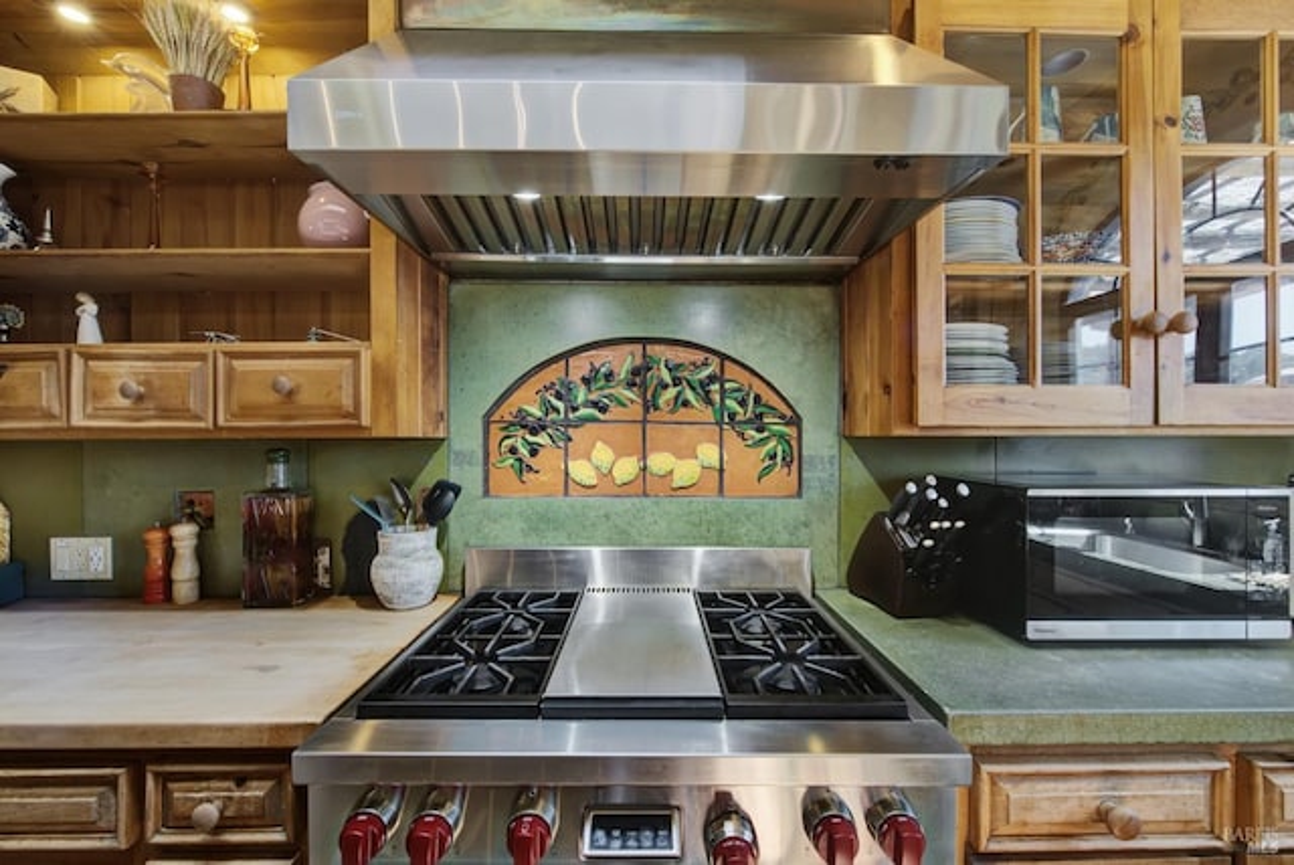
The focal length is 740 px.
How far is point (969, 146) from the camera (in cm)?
112.4
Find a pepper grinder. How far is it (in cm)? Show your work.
Location: (185, 562)
Edges: (185, 520), (185, 603)
Size in the image = 603 - 520 = 83 px
True size: about 18.9 cm
Depth = focal length * true size / size in the image = 740 * 18.9 / 83 = 168.5 cm
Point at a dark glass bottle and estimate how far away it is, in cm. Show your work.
Location: (278, 538)
Edges: (275, 605), (278, 447)
Size in the image = sqrt((278 - 275)^2 + (605 - 447)^2) = 158 px
True size: about 34.8 cm
Depth = focal length * true size / size in the image = 740 * 34.8 / 158 = 163.0 cm
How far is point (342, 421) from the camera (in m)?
1.48
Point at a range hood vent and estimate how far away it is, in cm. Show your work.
Location: (645, 146)
Edges: (288, 140), (1003, 152)
Size in the image = sqrt((1003 - 288)^2 + (152 - 140)^2) = 715 px
True size: about 113.7 cm
Depth = focal length * true size / size in the image = 740 * 113.7 / 715 = 117.7 cm
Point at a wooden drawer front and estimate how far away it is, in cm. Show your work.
Location: (1082, 793)
Edges: (971, 807), (1230, 801)
Size in the image = sqrt((1230 - 971)^2 + (807 - 801)^2) = 259 px
True size: about 40.0 cm
Depth = focal length * true size / size in the image = 740 * 40.0 / 259 = 114.3 cm
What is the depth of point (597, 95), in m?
1.10
